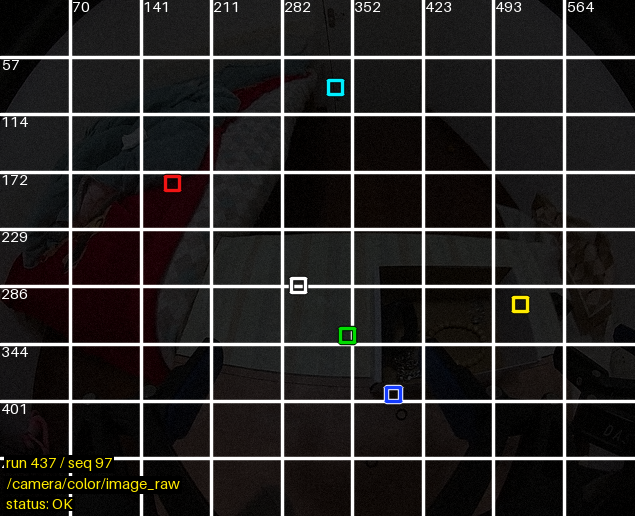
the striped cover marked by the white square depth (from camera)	32.7cm
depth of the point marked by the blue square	23.2cm
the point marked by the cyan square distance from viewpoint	169.6cm
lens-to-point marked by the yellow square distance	20.5cm
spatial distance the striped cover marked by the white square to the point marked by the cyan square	212.5cm
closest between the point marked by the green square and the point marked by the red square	the point marked by the green square
